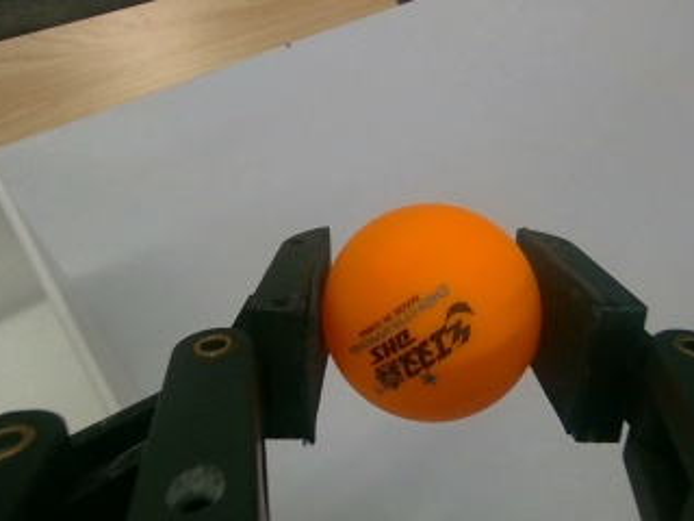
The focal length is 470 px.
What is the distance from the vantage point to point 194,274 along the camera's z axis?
9.61 inches

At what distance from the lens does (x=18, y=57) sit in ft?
1.045

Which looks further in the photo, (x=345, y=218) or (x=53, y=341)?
(x=345, y=218)

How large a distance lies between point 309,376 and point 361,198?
0.676 feet

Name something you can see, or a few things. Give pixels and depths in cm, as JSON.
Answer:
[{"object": "small orange plastic ball", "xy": [432, 311], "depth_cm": 7.7}]

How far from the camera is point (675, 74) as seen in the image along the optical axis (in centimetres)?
37.3

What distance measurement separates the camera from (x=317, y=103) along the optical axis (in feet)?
1.002

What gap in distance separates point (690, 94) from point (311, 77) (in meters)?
0.308

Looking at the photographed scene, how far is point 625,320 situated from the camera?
0.069m

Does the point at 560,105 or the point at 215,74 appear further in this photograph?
the point at 560,105

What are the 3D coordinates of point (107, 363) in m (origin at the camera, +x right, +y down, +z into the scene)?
(-0.081, 0.035, 0.165)

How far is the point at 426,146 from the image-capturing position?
11.89 inches

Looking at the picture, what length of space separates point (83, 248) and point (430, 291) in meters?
0.222

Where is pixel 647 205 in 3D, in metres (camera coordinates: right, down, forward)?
(0.204, -0.038, 0.306)

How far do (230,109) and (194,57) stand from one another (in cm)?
7.7

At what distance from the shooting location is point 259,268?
0.817ft

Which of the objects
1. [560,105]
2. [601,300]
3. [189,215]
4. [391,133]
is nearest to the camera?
[601,300]

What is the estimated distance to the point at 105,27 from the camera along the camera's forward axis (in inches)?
13.38
